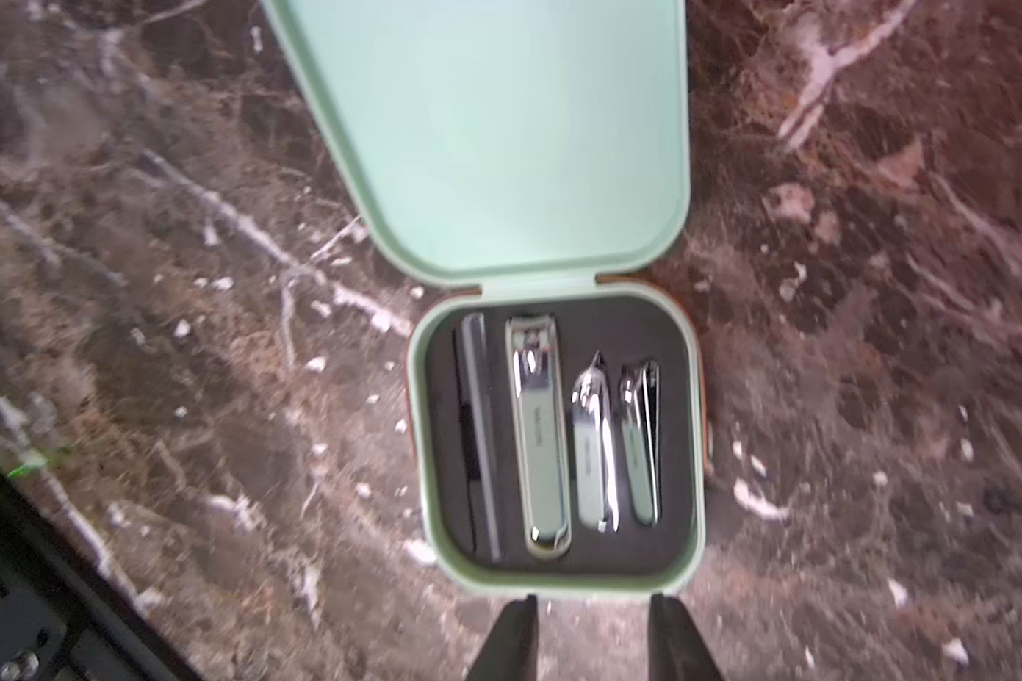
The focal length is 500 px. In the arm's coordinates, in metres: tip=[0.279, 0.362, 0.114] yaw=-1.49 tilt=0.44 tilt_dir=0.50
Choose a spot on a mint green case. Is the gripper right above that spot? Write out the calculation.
Mint green case: pixel (681, 565)
Spot straight below the gripper: (633, 479)
Gap right in the image ≈ 0.018 m
Gap up in the image ≈ -0.028 m
Image right, in the arm's axes = (cos(yaw), sin(yaw)) = (cos(-1.49), sin(-1.49)) = (0.081, -0.997)
Image up, in the arm's axes = (-sin(yaw), cos(yaw)) = (0.997, 0.081)
Move = gap right × image right + gap up × image up = 0.018 × (0.081, -0.997) + (-0.028) × (0.997, 0.081) = (-0.026, -0.020) m
New position = tip + move = (0.279, 0.362) + (-0.026, -0.020) = (0.253, 0.342) m
Distance to move = √((-0.026)² + (-0.020)²) = 0.033 m
Lined up (within 0.02 m)? 0.033 ≥ 0.02, so no
